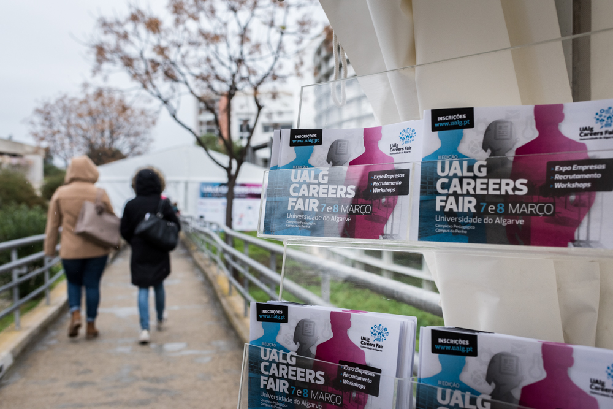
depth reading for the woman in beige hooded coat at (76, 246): 4.68 meters
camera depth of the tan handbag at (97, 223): 4.71 meters
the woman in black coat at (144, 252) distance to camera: 4.80 meters
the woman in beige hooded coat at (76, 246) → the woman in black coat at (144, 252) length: 0.62 meters
